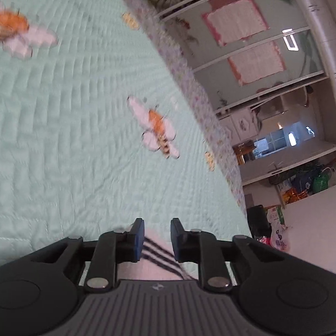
So is the mint quilt at (50, 123) further from the camera than 0.07 metres, would you say? Write 1 for yes and 0 for no.
1
Does point (302, 111) sit beyond the 5 metres mark from the camera? Write 1 for yes and 0 for no.
0
How far away does point (81, 87) sit from the point where this was shot? Measure in meters. Number only.
0.238
camera to point (37, 101) distance pls
Measure in meters. Number only.
0.167
Tell me how far into the scene point (219, 115) sits, measured from the camera. Measure in meters. Number only.
2.306
Which is farther out, point (145, 194) or point (100, 147)?
point (145, 194)
What distance separates point (156, 225) from the camera? Measure in meters. Number only.
0.284
how far is it point (81, 87) to the mint quilt at (50, 123)
Measure in meters. Number only.
0.089
